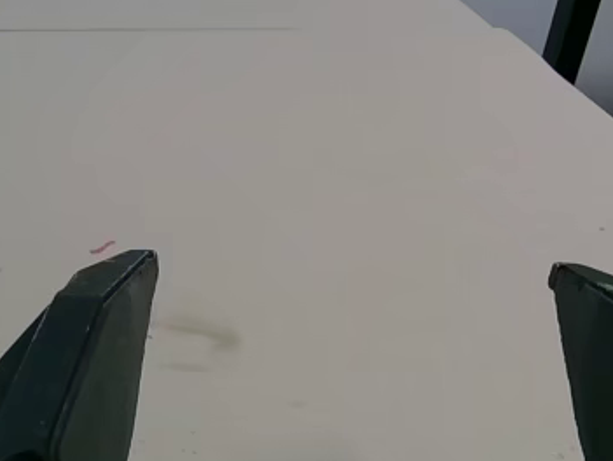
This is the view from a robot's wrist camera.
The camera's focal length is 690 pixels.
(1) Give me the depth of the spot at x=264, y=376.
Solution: about 202 mm
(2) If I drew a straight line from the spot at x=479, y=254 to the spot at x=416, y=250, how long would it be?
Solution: about 24 mm
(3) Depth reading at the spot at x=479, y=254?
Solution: about 257 mm
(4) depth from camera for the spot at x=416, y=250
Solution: about 256 mm
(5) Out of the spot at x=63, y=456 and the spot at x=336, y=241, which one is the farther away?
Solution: the spot at x=336, y=241
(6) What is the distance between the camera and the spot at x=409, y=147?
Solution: about 321 mm
